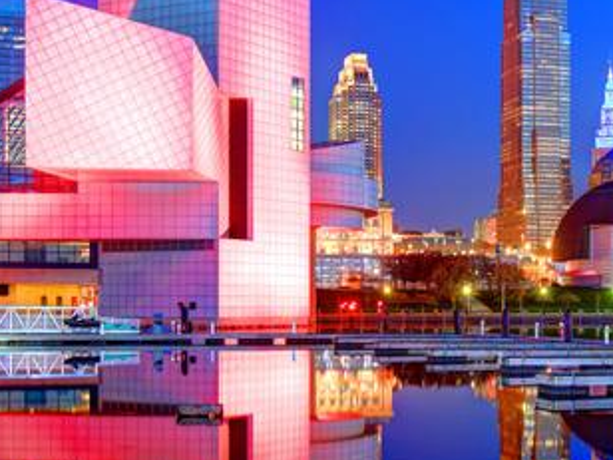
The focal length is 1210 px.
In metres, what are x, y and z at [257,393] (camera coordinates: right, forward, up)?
(-1.22, 31.08, -4.13)

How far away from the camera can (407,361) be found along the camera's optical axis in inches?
1708

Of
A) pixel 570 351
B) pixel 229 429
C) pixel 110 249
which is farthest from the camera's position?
pixel 110 249

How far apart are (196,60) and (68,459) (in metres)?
42.7

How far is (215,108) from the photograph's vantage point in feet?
218

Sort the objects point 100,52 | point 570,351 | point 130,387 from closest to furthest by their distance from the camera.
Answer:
point 130,387, point 570,351, point 100,52

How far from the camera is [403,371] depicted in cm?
3868

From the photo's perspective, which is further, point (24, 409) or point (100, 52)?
point (100, 52)

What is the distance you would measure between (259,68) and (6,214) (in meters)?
16.5

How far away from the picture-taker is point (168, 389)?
32105 mm

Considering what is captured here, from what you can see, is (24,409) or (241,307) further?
(241,307)

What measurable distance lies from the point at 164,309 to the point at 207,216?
5.93m

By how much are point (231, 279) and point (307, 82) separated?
13256mm

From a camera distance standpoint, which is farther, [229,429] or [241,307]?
[241,307]

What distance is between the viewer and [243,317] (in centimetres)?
6865

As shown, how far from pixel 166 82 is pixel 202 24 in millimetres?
9793

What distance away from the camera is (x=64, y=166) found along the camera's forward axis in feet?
199

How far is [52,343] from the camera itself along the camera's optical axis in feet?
180

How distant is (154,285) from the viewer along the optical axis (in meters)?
68.7

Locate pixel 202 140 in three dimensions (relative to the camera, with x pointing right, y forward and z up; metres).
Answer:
(-5.29, 62.42, 4.58)

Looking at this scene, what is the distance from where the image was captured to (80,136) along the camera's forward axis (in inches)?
2352

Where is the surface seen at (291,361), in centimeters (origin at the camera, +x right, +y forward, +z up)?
(-51, 4369, -469)

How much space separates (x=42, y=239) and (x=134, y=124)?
1409cm
